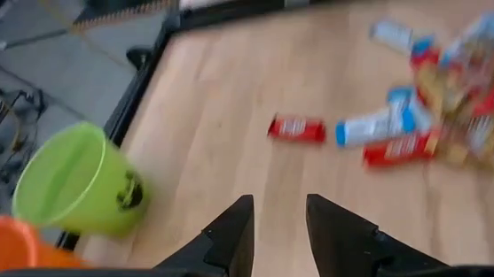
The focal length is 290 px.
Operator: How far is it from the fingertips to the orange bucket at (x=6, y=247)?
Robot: 38.4 cm
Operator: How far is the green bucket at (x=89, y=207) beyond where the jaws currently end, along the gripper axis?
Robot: 20.8 cm
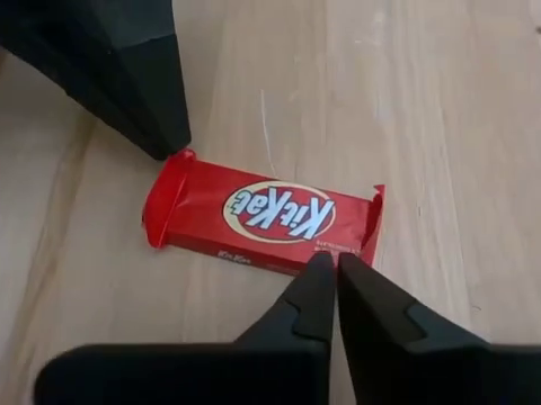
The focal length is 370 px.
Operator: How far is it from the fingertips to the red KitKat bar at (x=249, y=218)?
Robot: 3.3 cm
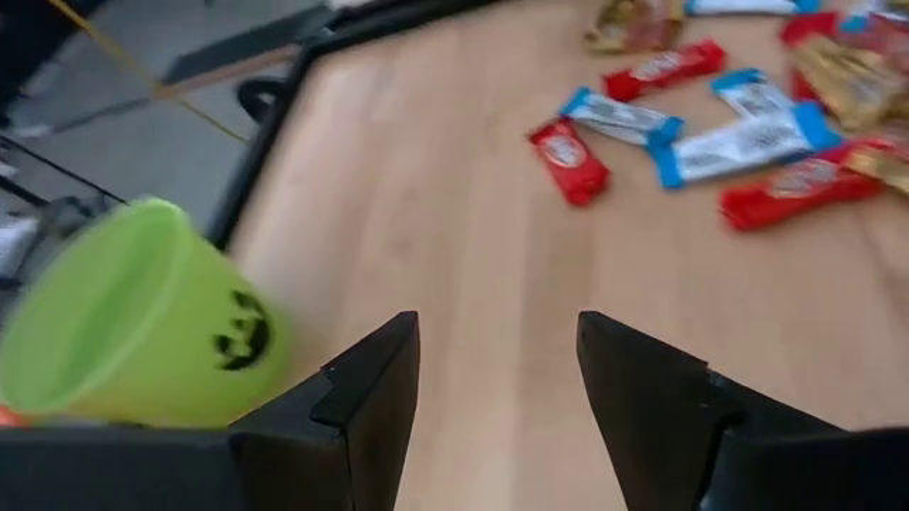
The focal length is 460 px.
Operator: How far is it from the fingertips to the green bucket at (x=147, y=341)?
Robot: 22.6 cm
